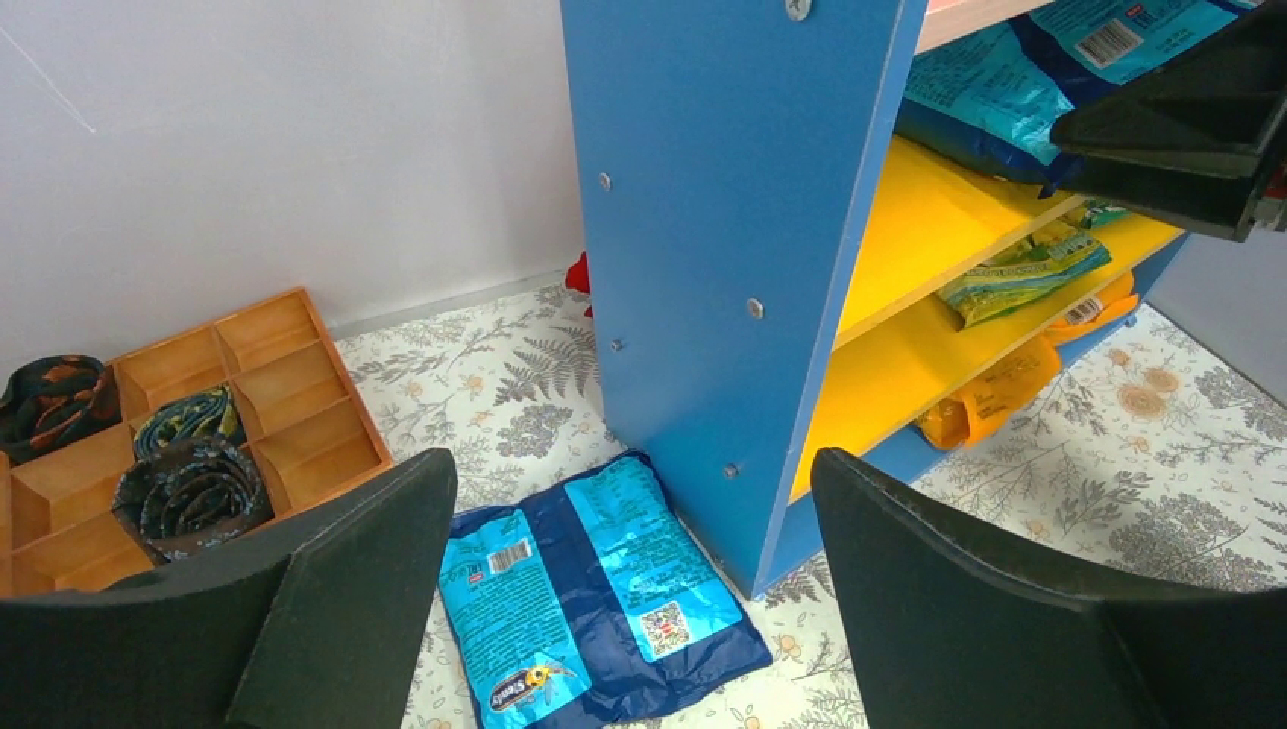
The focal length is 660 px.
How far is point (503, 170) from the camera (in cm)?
63.2
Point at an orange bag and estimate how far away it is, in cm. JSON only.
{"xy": [972, 413], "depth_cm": 50.9}
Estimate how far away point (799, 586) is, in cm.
48.7
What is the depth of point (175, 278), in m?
0.594
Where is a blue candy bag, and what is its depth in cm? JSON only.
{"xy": [604, 631], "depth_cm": 42.8}
